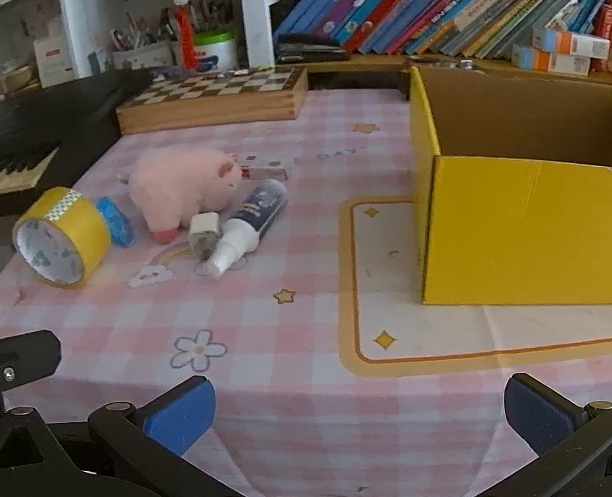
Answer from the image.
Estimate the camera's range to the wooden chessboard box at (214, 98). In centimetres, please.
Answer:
~61.3 centimetres
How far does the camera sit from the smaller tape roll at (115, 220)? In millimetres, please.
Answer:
~403 millimetres
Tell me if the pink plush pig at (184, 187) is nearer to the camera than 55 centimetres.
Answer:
Yes
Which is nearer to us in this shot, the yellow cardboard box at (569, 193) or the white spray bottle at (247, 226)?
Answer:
The yellow cardboard box
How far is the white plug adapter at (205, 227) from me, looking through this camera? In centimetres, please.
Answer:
~37.2 centimetres
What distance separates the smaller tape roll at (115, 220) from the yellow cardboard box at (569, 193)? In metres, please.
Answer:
~0.381 metres
